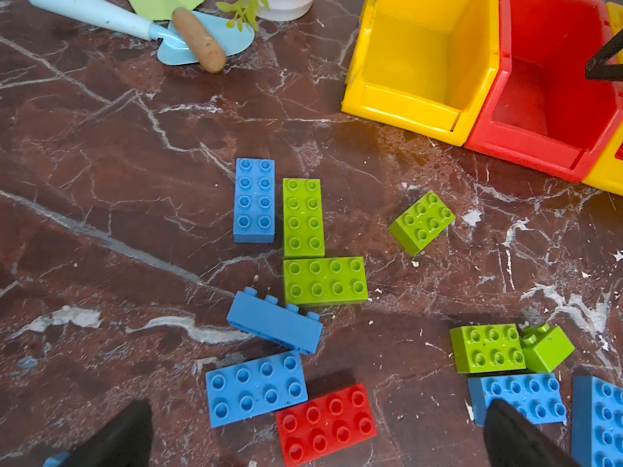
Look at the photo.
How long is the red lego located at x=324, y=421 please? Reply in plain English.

close to 6.3 centimetres

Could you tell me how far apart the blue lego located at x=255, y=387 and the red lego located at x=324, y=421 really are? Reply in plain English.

They're about 5.1 centimetres apart.

